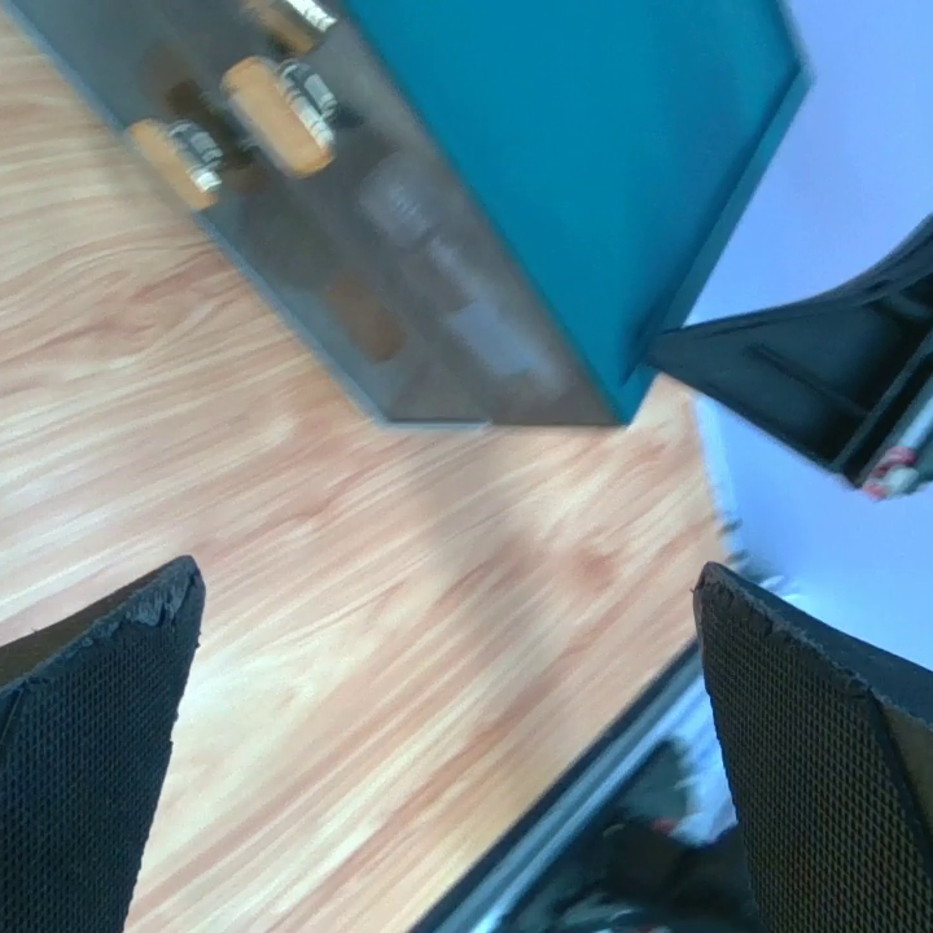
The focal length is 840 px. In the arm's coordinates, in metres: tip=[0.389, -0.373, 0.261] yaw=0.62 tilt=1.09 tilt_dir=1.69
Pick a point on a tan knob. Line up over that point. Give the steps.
Tan knob: pixel (280, 99)
Where the gripper would land: (30, 527)
Gap right in the picture: about 0.035 m
Gap up in the picture: about 0.138 m
Picture right, in the arm's axes = (cos(yaw), sin(yaw)) = (cos(0.62), sin(0.62)) = (0.814, 0.581)
Picture up, in the arm's axes = (-sin(yaw), cos(yaw)) = (-0.581, 0.814)
Move = gap right * picture right + gap up * picture up = 0.035 * (0.814, 0.581) + 0.138 * (-0.581, 0.814) = (-0.052, 0.133) m
Goal = tip + move = (0.389, -0.373) + (-0.052, 0.133) = (0.337, -0.240) m
Distance to move = sqrt((-0.052)^2 + 0.133^2) = 0.143 m
Lined up before moving (within 0.02 m)? 0.143 >= 0.02, so no
